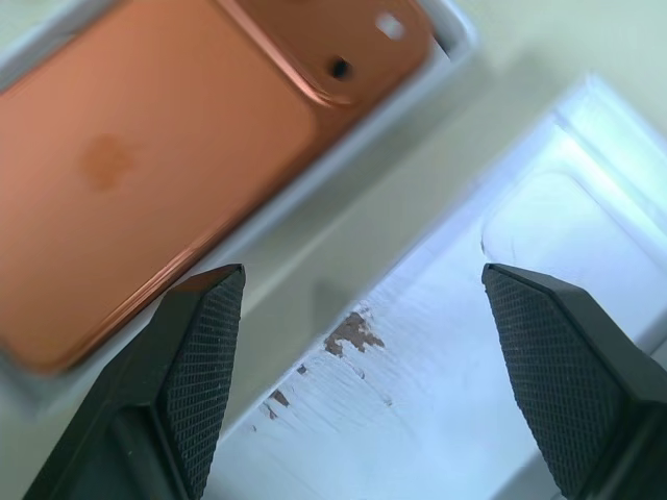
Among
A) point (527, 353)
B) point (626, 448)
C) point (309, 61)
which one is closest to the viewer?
point (626, 448)

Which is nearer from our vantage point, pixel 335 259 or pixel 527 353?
pixel 527 353

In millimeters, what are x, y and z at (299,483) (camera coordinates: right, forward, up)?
(-10, 143, -82)

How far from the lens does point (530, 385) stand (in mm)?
81

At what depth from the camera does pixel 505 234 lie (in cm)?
14.8

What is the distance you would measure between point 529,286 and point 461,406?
0.08 m

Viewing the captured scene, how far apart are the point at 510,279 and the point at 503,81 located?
93 millimetres

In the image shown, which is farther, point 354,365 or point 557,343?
point 354,365

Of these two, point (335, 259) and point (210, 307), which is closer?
point (210, 307)

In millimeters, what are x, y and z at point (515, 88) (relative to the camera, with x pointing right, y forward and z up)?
(69, 150, 60)

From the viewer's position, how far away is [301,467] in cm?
14.3

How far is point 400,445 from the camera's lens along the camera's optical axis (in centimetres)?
14.2

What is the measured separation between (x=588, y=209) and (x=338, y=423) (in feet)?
0.39

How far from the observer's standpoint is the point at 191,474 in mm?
65

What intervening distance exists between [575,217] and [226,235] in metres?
0.12

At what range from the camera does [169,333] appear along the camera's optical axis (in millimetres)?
66

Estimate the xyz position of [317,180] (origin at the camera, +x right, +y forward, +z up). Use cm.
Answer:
(-0.3, 12.2, 2.0)

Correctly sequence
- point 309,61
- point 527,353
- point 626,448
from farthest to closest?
point 309,61, point 527,353, point 626,448

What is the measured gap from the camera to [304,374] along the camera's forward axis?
14.4 cm

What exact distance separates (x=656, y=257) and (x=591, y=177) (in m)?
0.04

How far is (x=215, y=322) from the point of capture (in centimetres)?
7.9

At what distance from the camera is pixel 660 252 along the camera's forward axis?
0.485 feet
